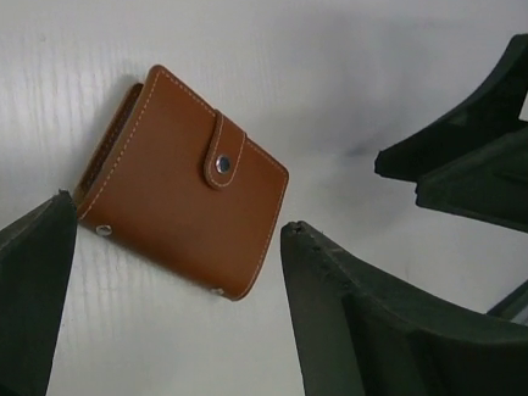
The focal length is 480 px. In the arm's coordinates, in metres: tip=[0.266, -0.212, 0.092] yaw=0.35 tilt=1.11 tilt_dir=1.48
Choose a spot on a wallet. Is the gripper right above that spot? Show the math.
Wallet: at (178, 188)
Going straight down, the gripper lands at: (86, 227)
Error right in the picture ~ 0.042 m
Error up in the picture ~ 0.017 m
Picture right, in the arm's axes = (cos(yaw), sin(yaw)) = (cos(0.35), sin(0.35)) = (0.939, 0.343)
Picture up, in the arm's axes = (-sin(yaw), cos(yaw)) = (-0.343, 0.939)
Move = error right * picture right + error up * picture up = 0.042 * (0.939, 0.343) + 0.017 * (-0.343, 0.939) = (0.034, 0.030) m
New position = tip + move = (0.266, -0.212) + (0.034, 0.030) = (0.300, -0.182) m
Length of the move = sqrt(0.034**2 + 0.030**2) = 0.045 m
Lined up (within 0.02 m)? 0.045 >= 0.02, so no
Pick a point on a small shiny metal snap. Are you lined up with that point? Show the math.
Small shiny metal snap: at (222, 163)
Going straight down, the gripper lands at: (86, 227)
Error right in the picture ~ 0.066 m
Error up in the picture ~ 0.029 m
Picture right, in the arm's axes = (cos(yaw), sin(yaw)) = (cos(0.35), sin(0.35)) = (0.939, 0.343)
Picture up, in the arm's axes = (-sin(yaw), cos(yaw)) = (-0.343, 0.939)
Move = error right * picture right + error up * picture up = 0.066 * (0.939, 0.343) + 0.029 * (-0.343, 0.939) = (0.052, 0.050) m
New position = tip + move = (0.266, -0.212) + (0.052, 0.050) = (0.318, -0.162) m
Length of the move = sqrt(0.052**2 + 0.050**2) = 0.072 m
Lined up (within 0.02 m)? 0.072 >= 0.02, so no
